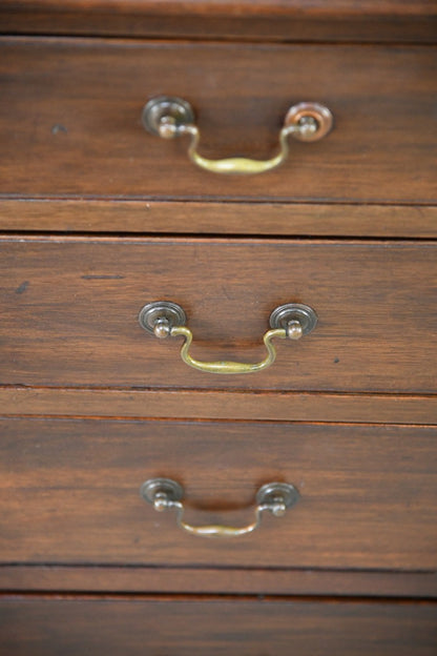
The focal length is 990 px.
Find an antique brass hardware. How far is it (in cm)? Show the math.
Pixel: (184, 123)
Endpoints: (144, 125), (323, 136)
Apparent size = √((323 - 144)² + (136 - 125)²) = 179 px
Physical size ≈ 11.0 cm
Distance = focal length · physical size / apparent size = 990 · 11.0 / 179 = 60.8 cm
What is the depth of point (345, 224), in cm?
65.3
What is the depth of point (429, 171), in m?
0.630
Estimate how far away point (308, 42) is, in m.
0.591
